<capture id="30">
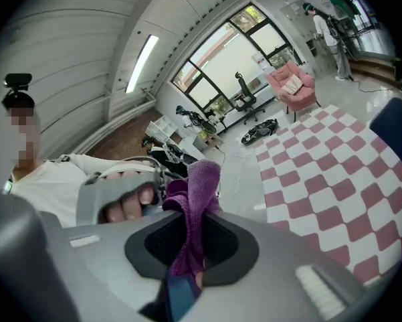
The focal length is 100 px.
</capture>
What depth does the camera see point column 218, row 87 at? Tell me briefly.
8.8 feet from the camera.
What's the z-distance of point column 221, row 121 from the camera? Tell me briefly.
Estimated at 10.2 feet.
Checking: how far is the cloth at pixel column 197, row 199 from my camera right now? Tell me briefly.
Looks like 0.3 feet.
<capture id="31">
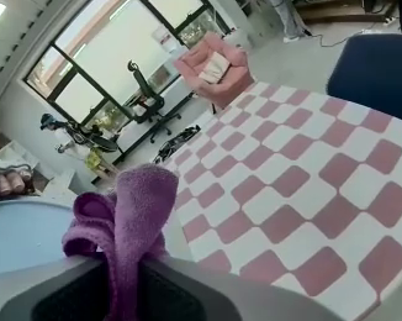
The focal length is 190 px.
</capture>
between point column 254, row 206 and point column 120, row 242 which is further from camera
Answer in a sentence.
Point column 254, row 206 sits farther back.
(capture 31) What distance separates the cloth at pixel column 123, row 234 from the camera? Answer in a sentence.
It's 0.3 feet away.
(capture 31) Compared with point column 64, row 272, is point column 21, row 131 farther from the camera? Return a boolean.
True
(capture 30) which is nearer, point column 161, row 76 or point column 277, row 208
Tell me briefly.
Point column 277, row 208, it seems.
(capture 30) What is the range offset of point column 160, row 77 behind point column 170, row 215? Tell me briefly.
Around 8.3 feet, I think.
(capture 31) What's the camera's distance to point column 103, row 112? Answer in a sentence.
It's about 10.3 feet away.
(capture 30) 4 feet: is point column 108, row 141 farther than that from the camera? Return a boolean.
True
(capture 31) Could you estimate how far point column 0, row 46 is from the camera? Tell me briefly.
About 4.7 feet from the camera.
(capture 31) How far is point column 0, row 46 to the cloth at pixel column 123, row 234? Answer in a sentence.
The distance is about 11.8 feet.
